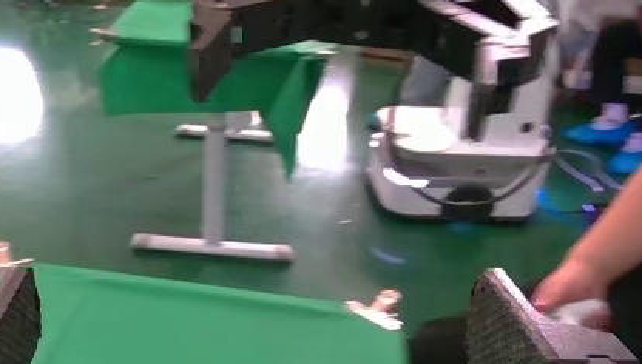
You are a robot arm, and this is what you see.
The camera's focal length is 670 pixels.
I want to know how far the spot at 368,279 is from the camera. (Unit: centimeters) about 211.9 cm
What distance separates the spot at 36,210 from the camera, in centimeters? about 224.5 cm
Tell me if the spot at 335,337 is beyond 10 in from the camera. yes
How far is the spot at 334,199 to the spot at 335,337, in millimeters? about 1723 mm
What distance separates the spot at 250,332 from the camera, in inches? about 32.4 in
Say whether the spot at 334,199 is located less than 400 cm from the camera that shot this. yes
